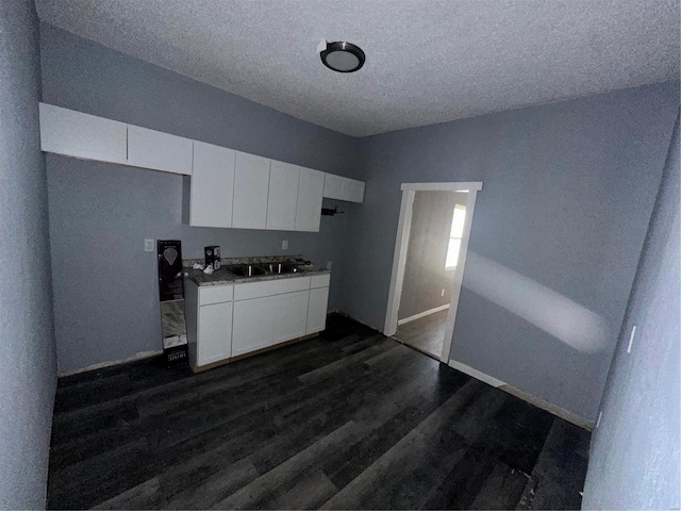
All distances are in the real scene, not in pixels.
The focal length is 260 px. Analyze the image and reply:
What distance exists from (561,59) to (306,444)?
312cm

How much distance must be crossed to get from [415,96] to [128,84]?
8.24 feet

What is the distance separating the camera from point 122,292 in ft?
8.02

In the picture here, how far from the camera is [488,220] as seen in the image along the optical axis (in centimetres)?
273

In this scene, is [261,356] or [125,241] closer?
[125,241]

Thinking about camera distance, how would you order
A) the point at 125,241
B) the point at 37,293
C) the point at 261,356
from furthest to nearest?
1. the point at 261,356
2. the point at 125,241
3. the point at 37,293

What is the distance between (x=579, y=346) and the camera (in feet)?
7.39

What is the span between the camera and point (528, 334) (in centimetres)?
252

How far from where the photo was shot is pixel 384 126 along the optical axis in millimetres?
3367

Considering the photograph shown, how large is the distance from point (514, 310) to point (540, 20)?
2.25 meters

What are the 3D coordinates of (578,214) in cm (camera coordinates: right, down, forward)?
(202, -35, 224)

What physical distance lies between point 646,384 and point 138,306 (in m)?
3.42

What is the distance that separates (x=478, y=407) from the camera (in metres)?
2.40

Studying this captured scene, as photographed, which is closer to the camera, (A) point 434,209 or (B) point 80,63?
(B) point 80,63

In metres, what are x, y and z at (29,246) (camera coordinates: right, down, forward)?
(-1.51, -0.04, 1.28)

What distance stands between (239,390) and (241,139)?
100 inches

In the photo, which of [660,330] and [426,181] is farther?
[426,181]

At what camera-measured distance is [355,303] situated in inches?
162

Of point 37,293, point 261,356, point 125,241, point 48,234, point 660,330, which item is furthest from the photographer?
point 261,356

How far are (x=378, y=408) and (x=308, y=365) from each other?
873 mm

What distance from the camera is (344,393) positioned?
2420 millimetres

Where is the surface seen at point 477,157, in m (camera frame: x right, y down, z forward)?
(1.45, -1.04, 2.79)

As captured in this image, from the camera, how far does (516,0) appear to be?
1.30 metres
